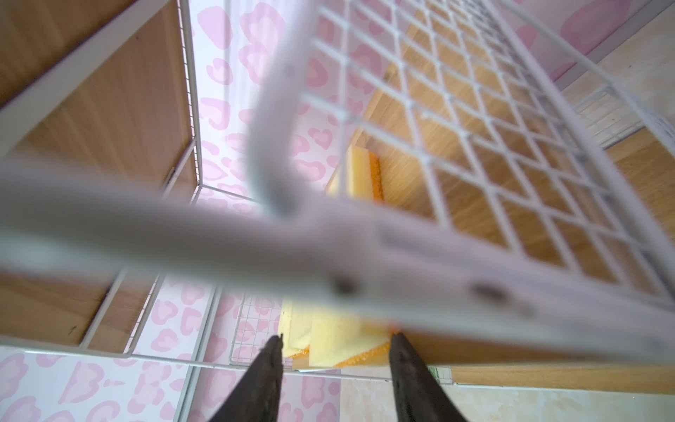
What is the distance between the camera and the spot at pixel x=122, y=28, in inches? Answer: Roughly 4.7in
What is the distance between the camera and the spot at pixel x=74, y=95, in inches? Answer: Roughly 4.0in
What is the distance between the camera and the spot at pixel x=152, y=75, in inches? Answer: Roughly 6.2in
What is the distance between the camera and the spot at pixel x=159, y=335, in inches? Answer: Roughly 24.9in
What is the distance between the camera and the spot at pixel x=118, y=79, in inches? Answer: Roughly 5.0in
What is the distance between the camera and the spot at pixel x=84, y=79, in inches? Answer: Roughly 4.1in
